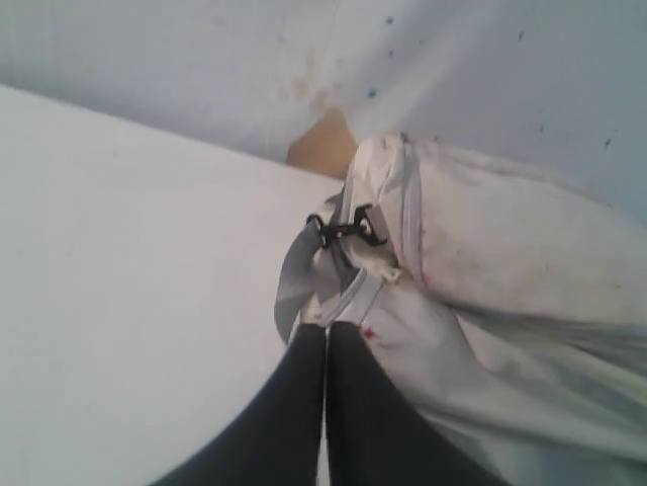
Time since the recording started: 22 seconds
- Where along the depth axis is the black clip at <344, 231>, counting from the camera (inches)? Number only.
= 22.0
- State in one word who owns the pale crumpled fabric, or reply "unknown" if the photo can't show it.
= Unknown
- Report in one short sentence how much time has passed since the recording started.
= 22 seconds have passed since the recording started.
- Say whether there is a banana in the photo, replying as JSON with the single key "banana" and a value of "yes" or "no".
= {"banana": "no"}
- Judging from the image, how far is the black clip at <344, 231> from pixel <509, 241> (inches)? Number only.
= 6.9
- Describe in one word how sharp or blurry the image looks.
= Blurry
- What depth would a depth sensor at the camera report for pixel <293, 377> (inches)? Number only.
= 3.5
